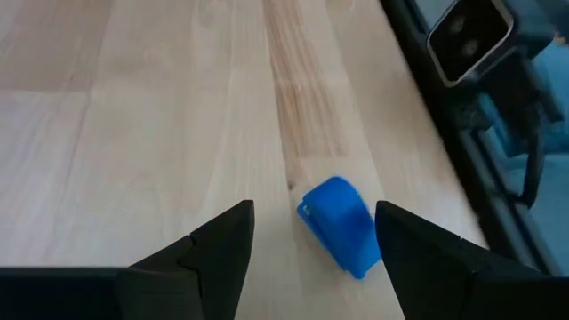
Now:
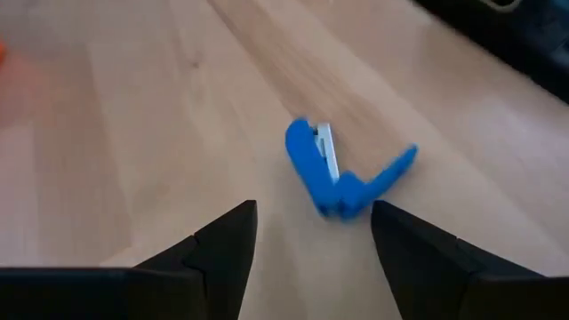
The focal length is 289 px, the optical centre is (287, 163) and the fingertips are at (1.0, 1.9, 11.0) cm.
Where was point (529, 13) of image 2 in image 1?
[461, 99]
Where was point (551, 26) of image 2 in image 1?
[468, 114]
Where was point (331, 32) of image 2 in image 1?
[334, 37]
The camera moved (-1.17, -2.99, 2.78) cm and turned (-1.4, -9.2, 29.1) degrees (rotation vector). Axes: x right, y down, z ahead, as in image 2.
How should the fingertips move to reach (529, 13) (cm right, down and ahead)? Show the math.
Match in image 1: (461, 99)
Lens distortion: small
With the camera's turn undone = (461, 99) rotated by (1.4, 9.2, -29.1) degrees = (467, -14)
Shift in x = 467 − 529 = -62 px
Pixels from centre = 467 − 287 = 180 px
Depth = (focal length × move right − pixels from centre × move ahead) ÷ shift = (289 × (-1.17) − 180 × 2.78) ÷ (-62) = (-338.13 − 500.4) ÷ (-62) = -838.53 ÷ (-62) = 13.5 cm
Right of the camera ≈ 11.5 cm
Down from the camera ≈ -7.1 cm
From the fingertips = (right, down, depth) − fingertips = (11.5, -7.1, 13.5) − (1.0, 1.9, 11.0) = (10.5, -9.0, 2.5) cm
Between the fingers? no
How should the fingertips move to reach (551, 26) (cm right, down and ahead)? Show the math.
Match in image 1: (468, 114)
Lens distortion: small
With the camera's turn undone = (468, 114) rotated by (1.4, 9.2, -29.1) degrees = (483, -4)
Shift in x = 483 − 551 = -68 px
Pixels from centre = 483 − 287 = 196 px
Depth = (focal length × move right − pixels from centre × move ahead) ÷ shift = (289 × (-1.17) − 196 × 2.78) ÷ (-68) = (-338.13 − 544.88) ÷ (-68) = -883.01 ÷ (-68) = 13.0 cm
Right of the camera = (x − centre x) × depth ÷ focal length = (551 − 287) × 13.0 ÷ 289 = 11.9 cm
Down from the camera = (y − centre y) × depth ÷ focal length = (26 − 163) × 13.0 ÷ 289 = -6.2 cm
From the fingertips = (right, down, depth) − fingertips = (11.9, -6.2, 13.0) − (1.0, 1.9, 11.0) = (10.9, -8.1, 2.0) cm
Between the fingers? no
